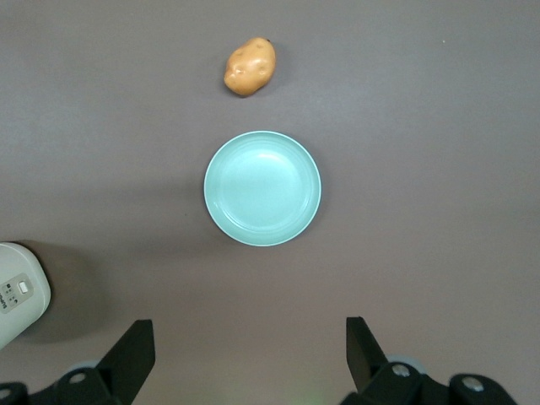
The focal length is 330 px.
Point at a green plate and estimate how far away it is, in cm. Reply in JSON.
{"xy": [262, 188], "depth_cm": 56.8}
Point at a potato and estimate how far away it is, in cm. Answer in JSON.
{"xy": [251, 67], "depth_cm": 49.2}
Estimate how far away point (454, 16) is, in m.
0.527
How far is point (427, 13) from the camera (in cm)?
52.6
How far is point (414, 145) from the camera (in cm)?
56.6
